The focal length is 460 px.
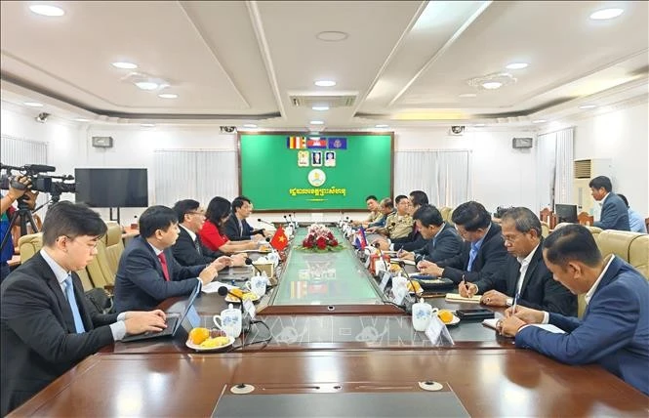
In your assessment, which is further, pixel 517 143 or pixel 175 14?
pixel 517 143

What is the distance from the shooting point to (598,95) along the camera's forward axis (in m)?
5.19

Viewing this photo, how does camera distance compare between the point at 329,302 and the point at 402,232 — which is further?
the point at 402,232

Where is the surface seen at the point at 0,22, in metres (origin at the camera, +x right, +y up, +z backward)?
(-2.00, 1.15, -2.81)

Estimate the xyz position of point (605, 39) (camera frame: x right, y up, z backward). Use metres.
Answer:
(2.09, 1.26, -3.39)

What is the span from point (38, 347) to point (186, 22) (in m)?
2.10

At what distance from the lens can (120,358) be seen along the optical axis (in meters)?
1.48

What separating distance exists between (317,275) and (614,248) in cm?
161

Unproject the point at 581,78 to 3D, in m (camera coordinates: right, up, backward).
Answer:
(2.60, 1.32, -4.61)

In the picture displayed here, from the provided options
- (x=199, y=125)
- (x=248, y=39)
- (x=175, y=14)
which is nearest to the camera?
(x=175, y=14)

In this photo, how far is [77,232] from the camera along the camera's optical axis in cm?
164

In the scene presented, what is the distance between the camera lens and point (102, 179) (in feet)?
23.1

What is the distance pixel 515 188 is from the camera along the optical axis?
8.16m

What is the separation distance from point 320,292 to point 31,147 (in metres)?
5.27

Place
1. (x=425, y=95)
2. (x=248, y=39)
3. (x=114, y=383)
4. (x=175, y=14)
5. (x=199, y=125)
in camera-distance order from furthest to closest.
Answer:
(x=199, y=125), (x=425, y=95), (x=248, y=39), (x=175, y=14), (x=114, y=383)

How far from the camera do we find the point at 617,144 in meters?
5.70

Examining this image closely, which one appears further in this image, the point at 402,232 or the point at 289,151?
the point at 289,151

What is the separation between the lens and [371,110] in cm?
676

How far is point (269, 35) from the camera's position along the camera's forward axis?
9.62 ft

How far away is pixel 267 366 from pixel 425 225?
8.35 ft

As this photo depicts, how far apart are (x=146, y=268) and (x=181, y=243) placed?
117cm

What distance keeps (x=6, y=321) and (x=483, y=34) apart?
3.20m

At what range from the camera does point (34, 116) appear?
5.95 m
